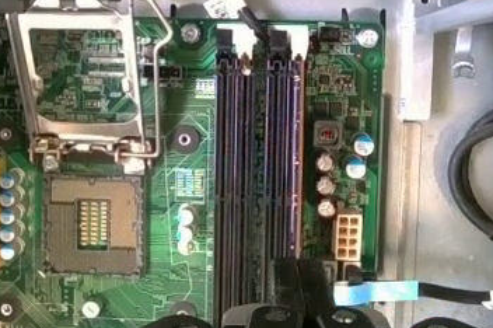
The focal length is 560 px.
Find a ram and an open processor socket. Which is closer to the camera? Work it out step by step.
Ram: at (296, 154), depth ≈ 20.1 cm
Open processor socket: at (93, 226), depth ≈ 23.0 cm
Comparison: 20.1 < 23.0
Answer: ram
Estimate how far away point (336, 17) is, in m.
0.234
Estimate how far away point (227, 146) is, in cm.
22.2
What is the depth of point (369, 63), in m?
0.225
